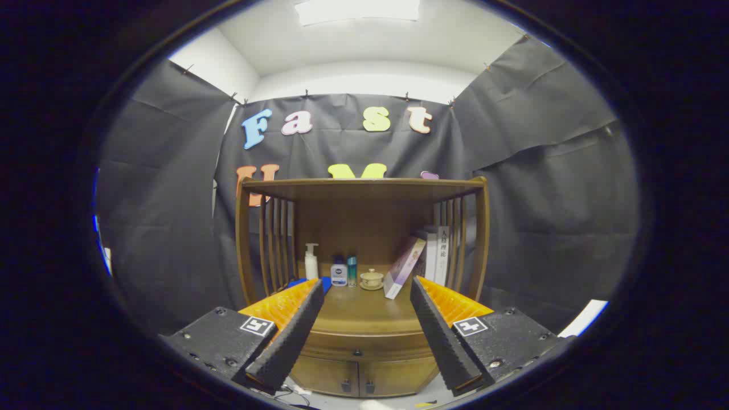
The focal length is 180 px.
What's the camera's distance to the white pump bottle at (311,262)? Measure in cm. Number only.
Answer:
63.5
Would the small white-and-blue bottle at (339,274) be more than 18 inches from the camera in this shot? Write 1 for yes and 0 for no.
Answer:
1
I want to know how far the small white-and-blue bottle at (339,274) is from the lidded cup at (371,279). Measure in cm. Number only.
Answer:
12.7
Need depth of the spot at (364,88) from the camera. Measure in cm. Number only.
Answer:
119.0
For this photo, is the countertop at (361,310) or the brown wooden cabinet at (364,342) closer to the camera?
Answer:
brown wooden cabinet
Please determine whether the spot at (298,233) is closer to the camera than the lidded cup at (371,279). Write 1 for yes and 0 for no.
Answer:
0
